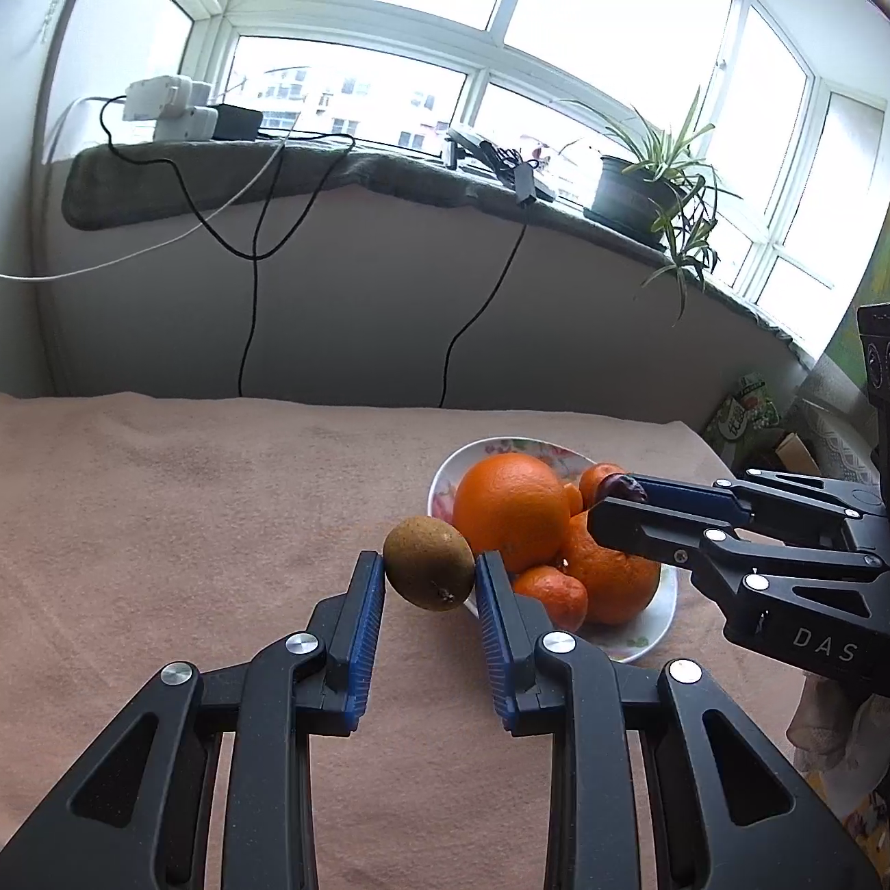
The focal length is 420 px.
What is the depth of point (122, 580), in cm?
17.5
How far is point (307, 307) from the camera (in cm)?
40.6
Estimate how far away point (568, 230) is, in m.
0.43
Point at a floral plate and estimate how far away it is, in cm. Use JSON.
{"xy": [630, 641], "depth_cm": 20.4}
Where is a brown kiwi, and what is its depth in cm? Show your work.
Pixel: (428, 557)
Endpoints: (394, 528), (465, 599)
Span in pixels = sqrt((465 - 394)^2 + (599 - 528)^2) = 100 px
Real span: about 2.9 cm
Distance from the camera = focal length * real span / span in pixels = 420 * 2.9 / 100 = 12.2 cm
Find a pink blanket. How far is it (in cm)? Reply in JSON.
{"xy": [79, 545], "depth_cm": 17.6}
